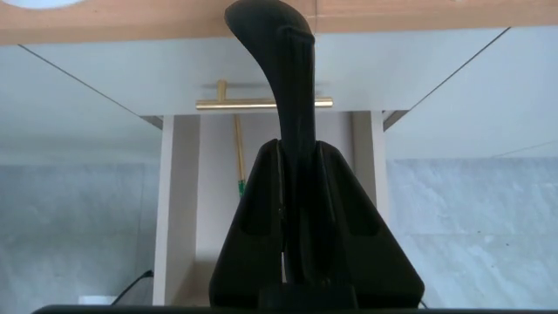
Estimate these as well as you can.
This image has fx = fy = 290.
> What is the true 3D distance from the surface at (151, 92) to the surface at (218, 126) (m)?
about 0.277 meters
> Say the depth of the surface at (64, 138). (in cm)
about 54.4 centimeters
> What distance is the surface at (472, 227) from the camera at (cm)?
about 90.7 centimeters
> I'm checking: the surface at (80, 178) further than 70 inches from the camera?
no
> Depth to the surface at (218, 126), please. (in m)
about 0.616 meters
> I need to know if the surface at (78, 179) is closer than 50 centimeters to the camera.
no
